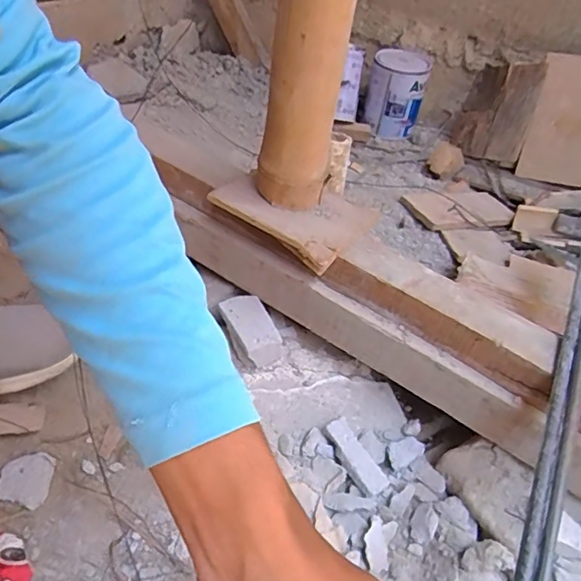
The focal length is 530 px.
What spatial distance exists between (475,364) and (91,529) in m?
0.365

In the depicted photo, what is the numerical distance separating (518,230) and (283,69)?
20.51 inches

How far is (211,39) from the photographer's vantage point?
1.218 m

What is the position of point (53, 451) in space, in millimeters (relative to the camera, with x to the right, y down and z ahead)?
(-231, 157, 512)

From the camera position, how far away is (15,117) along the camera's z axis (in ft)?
0.807

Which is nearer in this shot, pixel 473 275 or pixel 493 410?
pixel 493 410

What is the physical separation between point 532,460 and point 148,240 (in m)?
0.396

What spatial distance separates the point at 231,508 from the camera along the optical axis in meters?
0.226

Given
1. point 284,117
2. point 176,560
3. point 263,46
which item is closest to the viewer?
point 176,560

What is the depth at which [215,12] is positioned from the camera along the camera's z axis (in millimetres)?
1165

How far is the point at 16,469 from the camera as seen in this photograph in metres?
0.480

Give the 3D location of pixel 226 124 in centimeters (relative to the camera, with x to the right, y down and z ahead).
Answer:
(-12.0, -30.8, 98.2)

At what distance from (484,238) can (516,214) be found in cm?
8.0

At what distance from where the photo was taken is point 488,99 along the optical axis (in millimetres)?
962

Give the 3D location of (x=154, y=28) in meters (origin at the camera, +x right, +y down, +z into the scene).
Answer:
(-0.293, -0.564, 1.140)

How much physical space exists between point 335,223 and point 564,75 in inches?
21.21

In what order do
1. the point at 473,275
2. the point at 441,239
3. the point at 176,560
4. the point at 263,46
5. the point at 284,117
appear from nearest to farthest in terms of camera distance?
the point at 176,560
the point at 284,117
the point at 473,275
the point at 441,239
the point at 263,46

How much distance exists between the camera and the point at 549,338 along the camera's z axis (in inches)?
18.96

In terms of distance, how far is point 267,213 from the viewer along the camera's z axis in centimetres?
55.1

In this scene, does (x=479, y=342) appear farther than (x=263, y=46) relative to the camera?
No

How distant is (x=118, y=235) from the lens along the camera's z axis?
0.249m

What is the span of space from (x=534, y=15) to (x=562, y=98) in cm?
19.4
